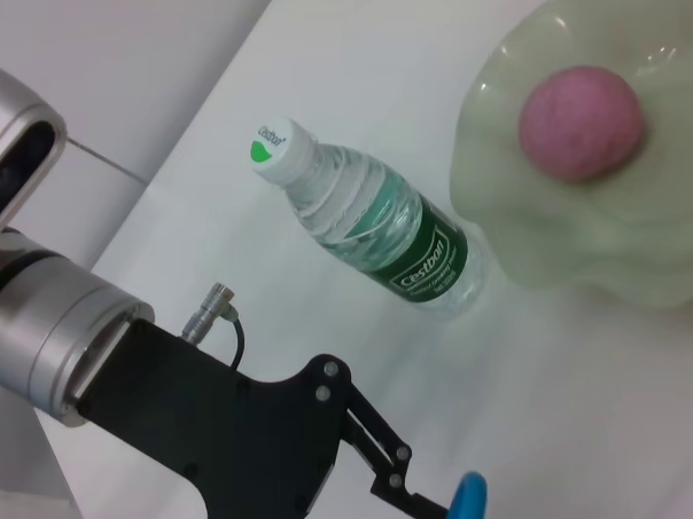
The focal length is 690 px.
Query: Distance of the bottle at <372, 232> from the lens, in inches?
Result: The depth is 14.7 in.
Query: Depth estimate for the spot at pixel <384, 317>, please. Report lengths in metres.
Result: Around 0.483 m.
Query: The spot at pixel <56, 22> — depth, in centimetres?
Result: 67.1 cm, roughly.
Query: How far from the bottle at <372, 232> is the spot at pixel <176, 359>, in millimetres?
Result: I'd say 137 mm.
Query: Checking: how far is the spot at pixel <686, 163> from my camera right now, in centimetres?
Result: It's about 38.9 cm away.
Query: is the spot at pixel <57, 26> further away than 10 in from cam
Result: yes
